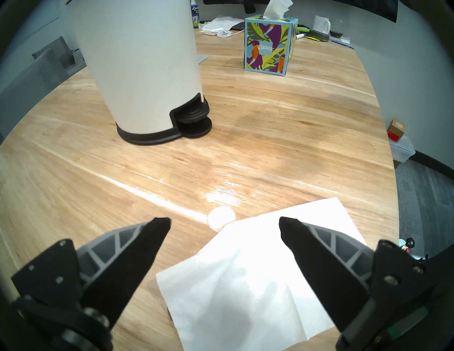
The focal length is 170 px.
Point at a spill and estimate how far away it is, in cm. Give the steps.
Location: (220, 215)
Edges: (208, 225), (232, 209)
Span in the image = √((232 − 208)² + (225 − 209)²) = 29 px
True span ≈ 3.3 cm
Distance from the camera = focal length × true span ÷ span in the image = 170 × 3.3 ÷ 29 = 19.3 cm
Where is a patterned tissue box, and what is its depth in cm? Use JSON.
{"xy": [269, 47], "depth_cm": 38.2}
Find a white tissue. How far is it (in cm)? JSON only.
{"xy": [246, 281], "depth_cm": 15.8}
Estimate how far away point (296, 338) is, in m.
0.125
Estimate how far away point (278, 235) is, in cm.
18.2
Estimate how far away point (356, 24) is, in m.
0.725
